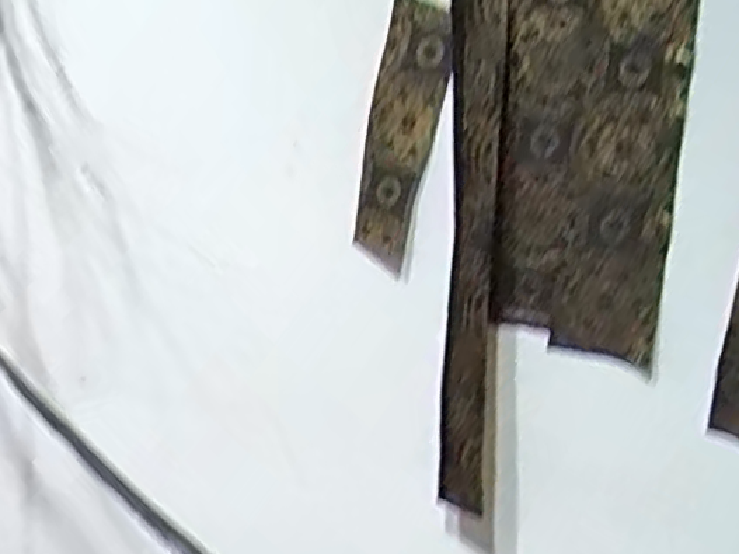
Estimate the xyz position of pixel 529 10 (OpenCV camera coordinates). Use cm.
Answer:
(9.9, -16.5, 55.6)

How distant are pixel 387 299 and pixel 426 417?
0.084m

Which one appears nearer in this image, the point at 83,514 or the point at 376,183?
the point at 376,183

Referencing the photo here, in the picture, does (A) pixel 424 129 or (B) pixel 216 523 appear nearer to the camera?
(A) pixel 424 129

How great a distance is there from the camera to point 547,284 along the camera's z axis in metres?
0.573

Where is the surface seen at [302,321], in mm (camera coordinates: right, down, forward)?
(-49, 33, 652)

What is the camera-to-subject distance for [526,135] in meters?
0.582

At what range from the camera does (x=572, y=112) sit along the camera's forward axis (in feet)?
1.857

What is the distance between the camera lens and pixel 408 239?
60.3 centimetres

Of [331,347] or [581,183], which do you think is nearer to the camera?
[581,183]

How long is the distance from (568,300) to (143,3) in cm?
38.6

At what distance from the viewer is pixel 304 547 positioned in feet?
2.250

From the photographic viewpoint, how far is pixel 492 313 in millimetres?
594

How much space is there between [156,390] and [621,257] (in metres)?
0.374

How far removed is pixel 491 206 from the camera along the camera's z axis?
1.890 ft

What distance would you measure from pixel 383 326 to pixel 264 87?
0.629 ft

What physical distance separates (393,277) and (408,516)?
0.565ft

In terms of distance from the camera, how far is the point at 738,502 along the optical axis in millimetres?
556

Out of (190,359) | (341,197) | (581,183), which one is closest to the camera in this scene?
(581,183)

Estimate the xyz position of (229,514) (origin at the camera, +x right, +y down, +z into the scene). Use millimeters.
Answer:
(-110, 186, 704)

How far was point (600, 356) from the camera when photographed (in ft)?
1.844

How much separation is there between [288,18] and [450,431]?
30.9 centimetres

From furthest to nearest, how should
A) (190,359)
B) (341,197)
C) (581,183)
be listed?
(190,359) > (341,197) > (581,183)
